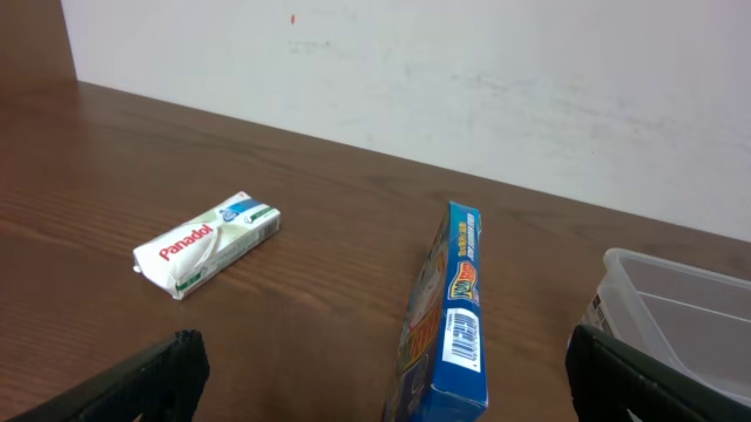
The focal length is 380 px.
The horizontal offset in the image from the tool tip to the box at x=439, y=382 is 2.6 cm right.
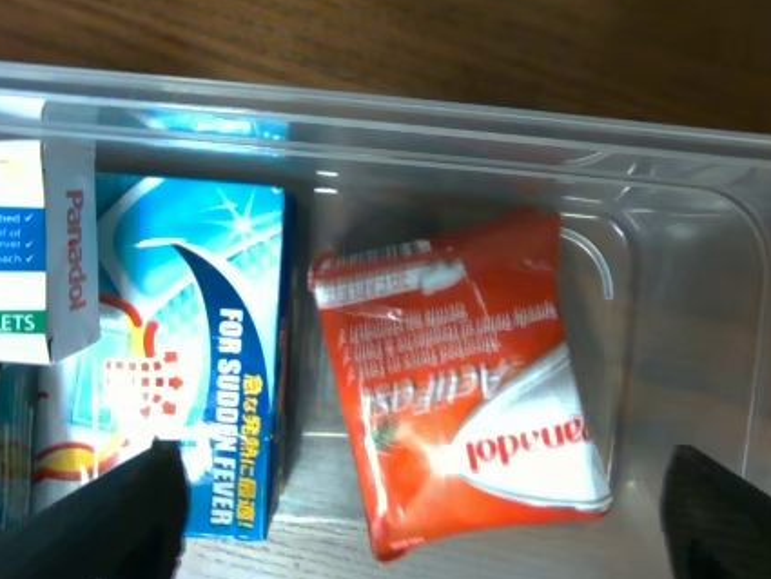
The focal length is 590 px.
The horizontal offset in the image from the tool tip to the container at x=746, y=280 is 11.2 cm right.
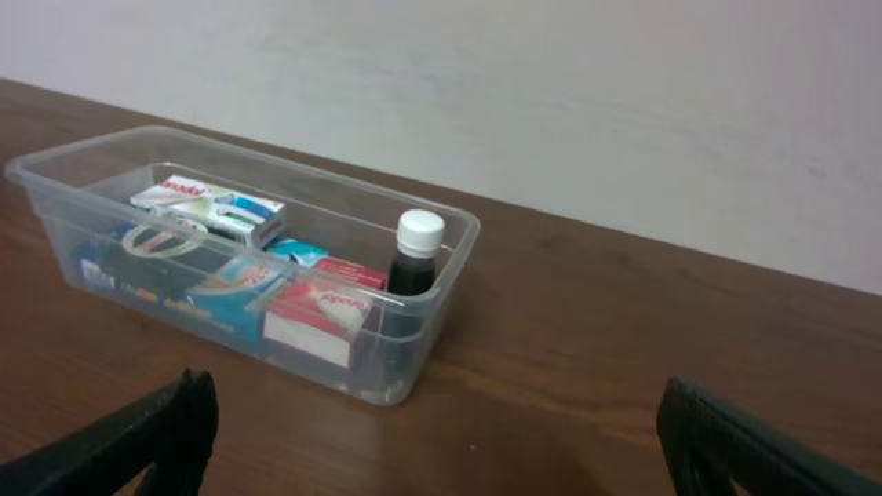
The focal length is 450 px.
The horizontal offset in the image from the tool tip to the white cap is 1.1 cm left.
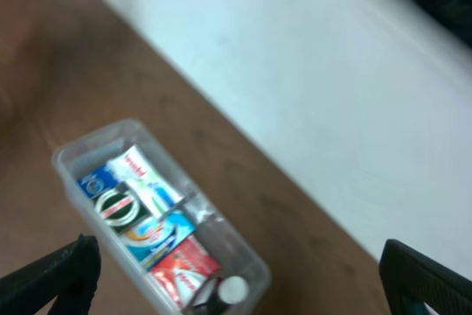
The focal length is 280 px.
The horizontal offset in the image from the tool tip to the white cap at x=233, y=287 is 0.8 cm left.
